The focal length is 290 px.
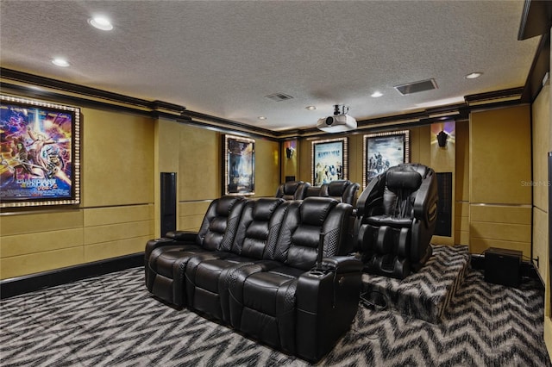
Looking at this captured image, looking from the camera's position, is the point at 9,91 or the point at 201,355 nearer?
the point at 201,355

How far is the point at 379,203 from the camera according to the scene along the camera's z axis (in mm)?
4250

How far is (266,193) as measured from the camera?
309 inches

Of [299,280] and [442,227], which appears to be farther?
[442,227]

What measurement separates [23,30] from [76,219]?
8.46 ft

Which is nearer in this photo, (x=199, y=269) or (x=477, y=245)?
(x=199, y=269)

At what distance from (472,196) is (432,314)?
2708mm

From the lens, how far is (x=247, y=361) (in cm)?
227

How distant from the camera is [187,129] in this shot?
19.3ft

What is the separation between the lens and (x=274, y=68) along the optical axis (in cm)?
352

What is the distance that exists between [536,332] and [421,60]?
2.92 metres

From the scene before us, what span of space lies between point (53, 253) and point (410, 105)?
6210 millimetres

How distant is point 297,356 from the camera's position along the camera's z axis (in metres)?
2.32

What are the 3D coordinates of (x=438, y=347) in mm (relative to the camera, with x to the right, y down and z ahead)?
(1374, 1389, 2449)

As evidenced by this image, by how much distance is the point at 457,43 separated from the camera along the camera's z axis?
2850 mm

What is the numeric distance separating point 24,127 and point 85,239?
1719 millimetres

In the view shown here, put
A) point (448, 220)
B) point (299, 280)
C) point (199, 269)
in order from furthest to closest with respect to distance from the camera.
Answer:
point (448, 220) > point (199, 269) > point (299, 280)

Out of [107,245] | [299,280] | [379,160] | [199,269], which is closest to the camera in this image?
[299,280]

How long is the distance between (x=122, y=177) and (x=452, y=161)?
5822 millimetres

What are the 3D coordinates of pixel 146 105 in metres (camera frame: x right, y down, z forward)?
(-2.24, -1.35, 5.00)

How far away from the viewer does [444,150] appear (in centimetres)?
545

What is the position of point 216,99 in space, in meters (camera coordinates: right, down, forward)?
(-1.02, -1.42, 4.91)

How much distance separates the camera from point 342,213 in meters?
2.88
